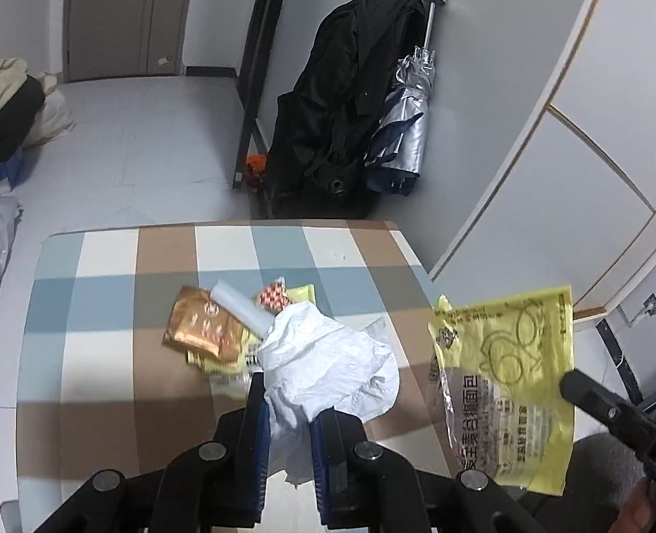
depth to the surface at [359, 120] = 46 centimetres.
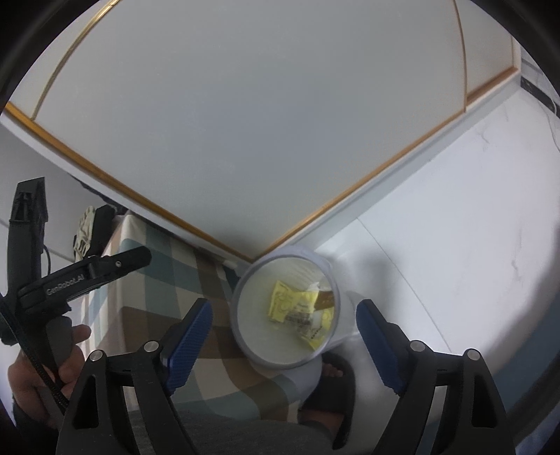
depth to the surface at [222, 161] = 30 centimetres.
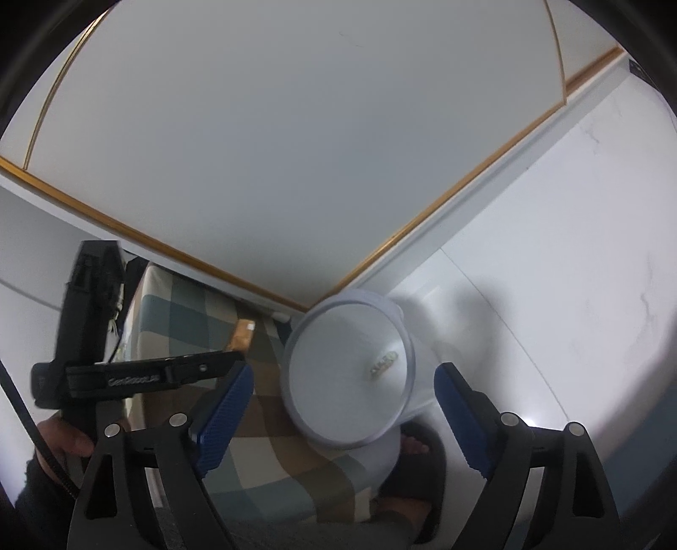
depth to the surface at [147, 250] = 26 centimetres.
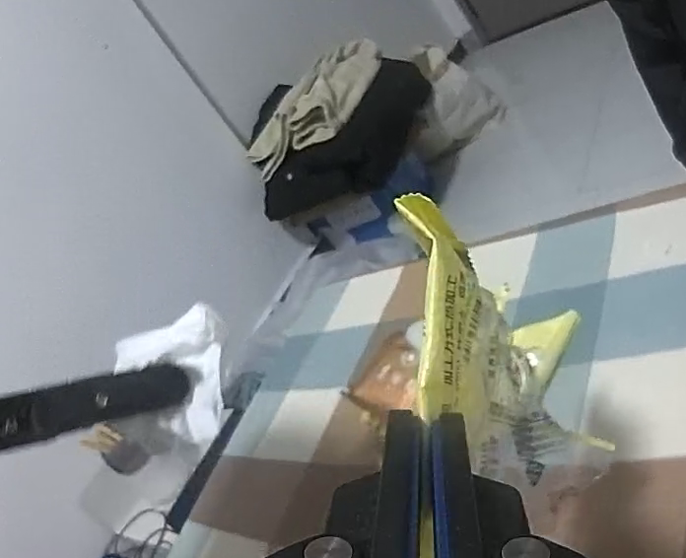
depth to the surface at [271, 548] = 35 centimetres.
